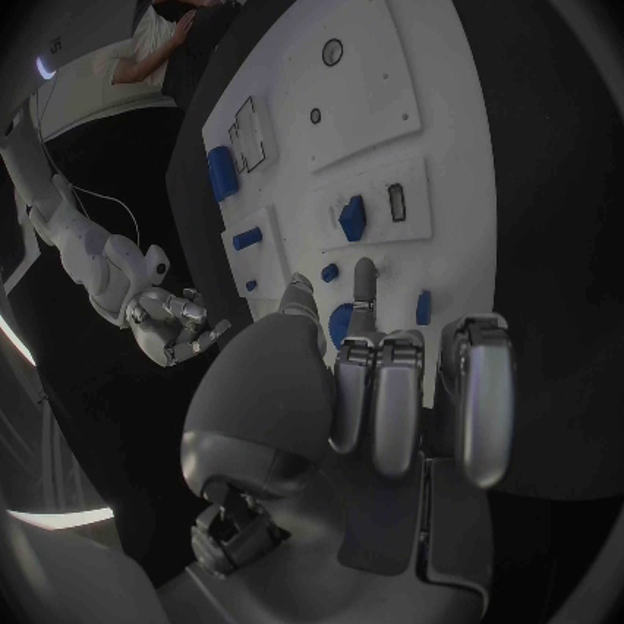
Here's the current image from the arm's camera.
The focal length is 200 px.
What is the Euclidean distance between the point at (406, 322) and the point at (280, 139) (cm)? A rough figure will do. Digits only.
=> 21
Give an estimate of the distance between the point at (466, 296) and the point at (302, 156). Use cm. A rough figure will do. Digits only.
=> 19
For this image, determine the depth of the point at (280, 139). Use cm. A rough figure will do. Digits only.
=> 19
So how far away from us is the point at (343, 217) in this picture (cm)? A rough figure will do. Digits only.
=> 15
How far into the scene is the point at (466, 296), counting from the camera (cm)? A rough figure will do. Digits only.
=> 14
